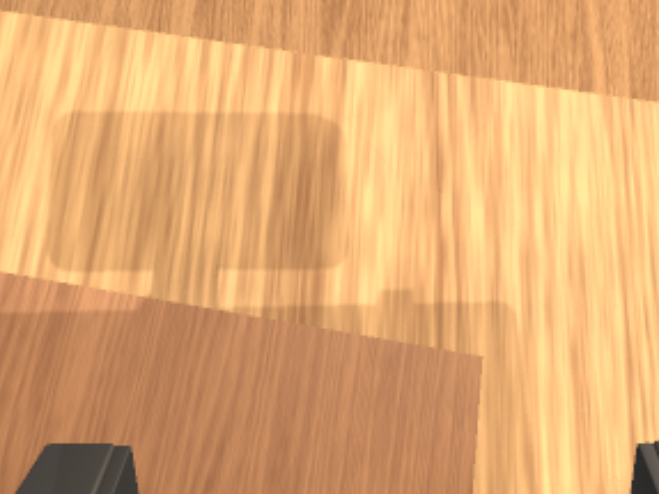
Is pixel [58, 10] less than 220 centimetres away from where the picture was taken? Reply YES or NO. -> YES
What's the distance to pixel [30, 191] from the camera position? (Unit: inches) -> That's 13.7 inches.
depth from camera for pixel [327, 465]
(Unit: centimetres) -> I'd estimate 32.6 centimetres.
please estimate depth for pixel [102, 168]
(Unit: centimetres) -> That's 35.5 centimetres.
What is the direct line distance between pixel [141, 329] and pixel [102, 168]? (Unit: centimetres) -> The distance is about 6.6 centimetres.
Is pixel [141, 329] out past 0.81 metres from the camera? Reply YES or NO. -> NO
